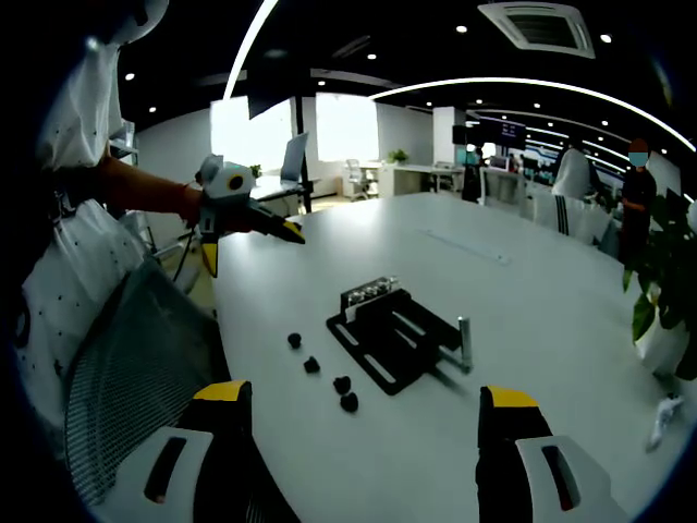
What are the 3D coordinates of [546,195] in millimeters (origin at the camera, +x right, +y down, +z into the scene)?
(889, -397, 784)

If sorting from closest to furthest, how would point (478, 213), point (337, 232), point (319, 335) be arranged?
1. point (319, 335)
2. point (337, 232)
3. point (478, 213)

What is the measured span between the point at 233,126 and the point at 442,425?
15.125 ft

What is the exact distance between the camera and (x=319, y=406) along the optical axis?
0.716ft

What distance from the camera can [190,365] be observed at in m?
0.214

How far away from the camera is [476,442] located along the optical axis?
0.540 feet

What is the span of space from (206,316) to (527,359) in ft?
1.646

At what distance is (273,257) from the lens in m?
0.549

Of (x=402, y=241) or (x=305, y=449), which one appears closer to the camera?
(x=305, y=449)

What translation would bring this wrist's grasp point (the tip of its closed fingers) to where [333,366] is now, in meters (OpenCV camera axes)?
(-0.036, 0.045, 0.141)

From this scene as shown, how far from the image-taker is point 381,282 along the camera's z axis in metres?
0.331

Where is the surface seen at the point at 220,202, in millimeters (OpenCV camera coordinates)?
(-219, -121, 302)

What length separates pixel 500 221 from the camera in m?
0.793

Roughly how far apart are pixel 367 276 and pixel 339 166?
490.1 centimetres

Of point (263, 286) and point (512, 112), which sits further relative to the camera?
point (512, 112)

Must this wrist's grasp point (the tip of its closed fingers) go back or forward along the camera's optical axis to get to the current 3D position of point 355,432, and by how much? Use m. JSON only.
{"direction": "forward", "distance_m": 0.067}

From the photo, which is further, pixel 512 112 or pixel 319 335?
pixel 512 112

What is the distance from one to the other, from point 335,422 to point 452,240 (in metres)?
0.557

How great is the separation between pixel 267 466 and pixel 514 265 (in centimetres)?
60.6

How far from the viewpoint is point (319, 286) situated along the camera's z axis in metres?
0.428

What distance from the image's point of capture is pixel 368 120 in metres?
4.539

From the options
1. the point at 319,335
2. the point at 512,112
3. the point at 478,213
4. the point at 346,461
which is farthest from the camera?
the point at 512,112

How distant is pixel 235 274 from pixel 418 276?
40.7 cm

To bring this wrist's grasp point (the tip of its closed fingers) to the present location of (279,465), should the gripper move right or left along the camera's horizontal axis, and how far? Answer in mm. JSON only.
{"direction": "left", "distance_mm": 80}

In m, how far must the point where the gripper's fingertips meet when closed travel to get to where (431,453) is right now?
0.127

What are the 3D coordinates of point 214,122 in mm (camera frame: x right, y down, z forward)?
(-2536, -2718, 2727)

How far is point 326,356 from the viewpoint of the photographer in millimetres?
280
